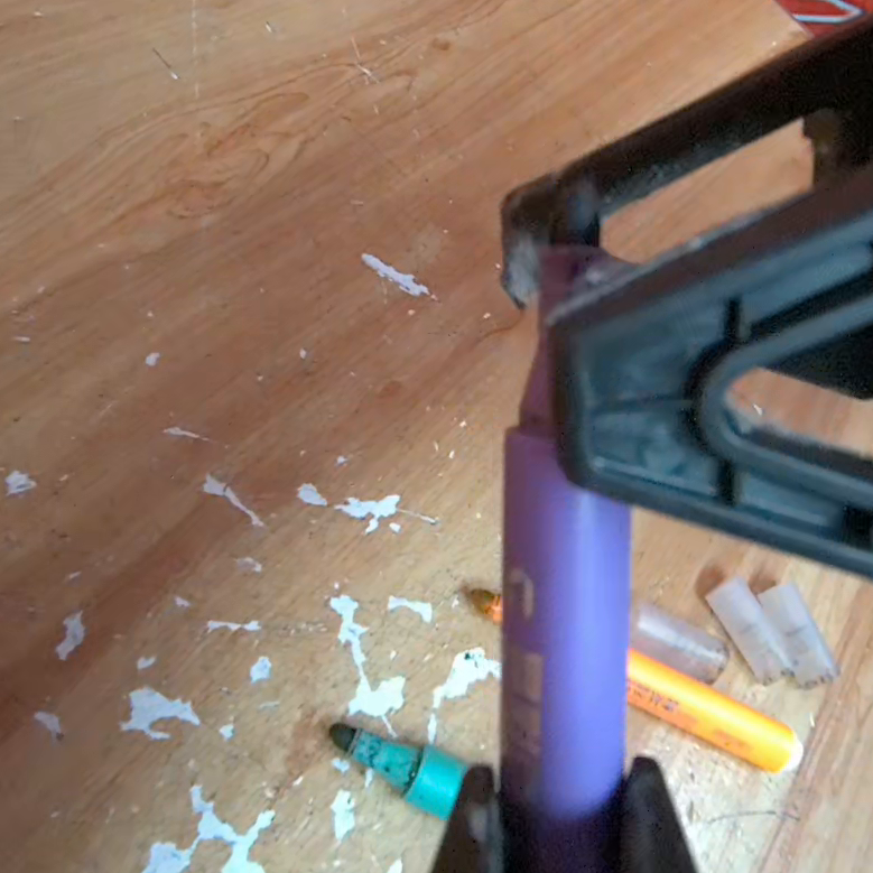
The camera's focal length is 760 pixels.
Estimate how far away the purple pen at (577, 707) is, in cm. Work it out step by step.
Physical size ≈ 1.3 cm
Opposite edges: (504, 707), (625, 708)
Apparent size = sqrt((625 - 504)^2 + (708 - 707)^2) = 121 px
Depth = focal length * physical size / apparent size = 760 * 1.3 / 121 = 8.2 cm
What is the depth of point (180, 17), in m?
0.316
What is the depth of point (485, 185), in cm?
34.0
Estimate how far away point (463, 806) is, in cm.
8.1
